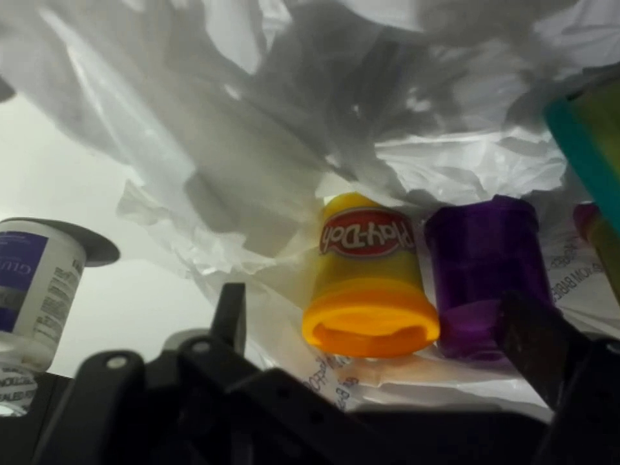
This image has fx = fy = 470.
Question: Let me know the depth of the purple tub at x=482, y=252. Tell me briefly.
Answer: Maybe 17.1 cm.

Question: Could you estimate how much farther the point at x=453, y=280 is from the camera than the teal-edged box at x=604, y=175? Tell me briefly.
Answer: Close to 4.0 cm.

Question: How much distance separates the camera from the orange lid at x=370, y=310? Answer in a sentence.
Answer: The orange lid at x=370, y=310 sits about 15.9 cm away.

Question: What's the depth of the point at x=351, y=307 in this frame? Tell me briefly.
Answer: 15.9 cm or so.

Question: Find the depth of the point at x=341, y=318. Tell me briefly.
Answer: Estimated at 16.5 cm.

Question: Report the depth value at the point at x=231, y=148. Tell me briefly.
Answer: Maybe 16.6 cm.

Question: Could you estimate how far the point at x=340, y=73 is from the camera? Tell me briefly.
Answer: Close to 14.4 cm.

